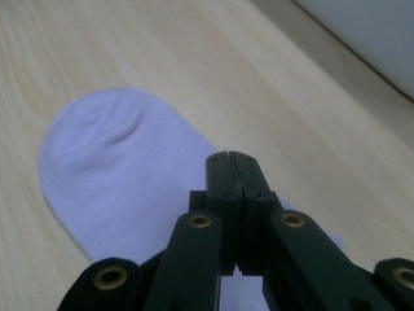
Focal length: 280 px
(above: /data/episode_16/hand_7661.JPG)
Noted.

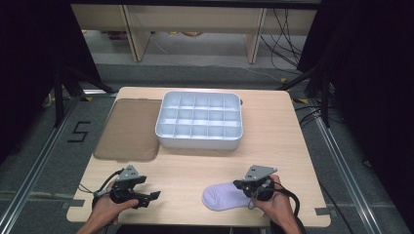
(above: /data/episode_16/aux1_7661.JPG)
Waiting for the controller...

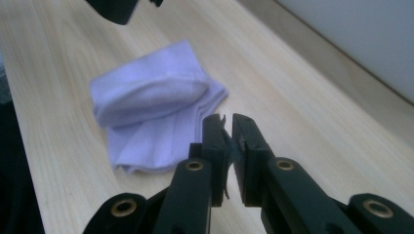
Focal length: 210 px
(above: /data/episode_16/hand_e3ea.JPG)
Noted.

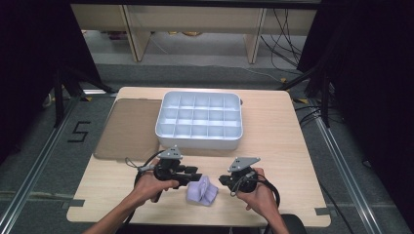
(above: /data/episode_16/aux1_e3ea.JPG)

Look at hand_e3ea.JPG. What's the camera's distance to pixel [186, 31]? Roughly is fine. It's 21 centimetres away.
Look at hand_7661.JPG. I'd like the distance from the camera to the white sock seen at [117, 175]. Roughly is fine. Approximately 15 centimetres.
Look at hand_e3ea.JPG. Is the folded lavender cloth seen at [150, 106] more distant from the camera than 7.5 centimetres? yes
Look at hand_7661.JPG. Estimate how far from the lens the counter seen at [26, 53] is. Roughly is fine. About 19 centimetres.
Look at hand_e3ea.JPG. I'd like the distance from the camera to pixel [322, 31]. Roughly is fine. The depth is 19 centimetres.
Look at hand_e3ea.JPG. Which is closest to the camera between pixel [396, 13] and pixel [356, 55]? Pixel [396, 13], by the look of it.
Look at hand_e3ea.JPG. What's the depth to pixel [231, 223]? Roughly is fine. The camera is 13 centimetres from pixel [231, 223].
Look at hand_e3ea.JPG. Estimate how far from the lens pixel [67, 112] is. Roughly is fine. Somewhere near 17 centimetres.
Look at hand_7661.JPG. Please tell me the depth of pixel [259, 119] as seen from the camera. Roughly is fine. Estimated at 18 centimetres.
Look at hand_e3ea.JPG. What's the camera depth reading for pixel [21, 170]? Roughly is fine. Roughly 23 centimetres.
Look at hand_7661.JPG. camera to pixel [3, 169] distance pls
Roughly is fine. 15 centimetres, roughly.
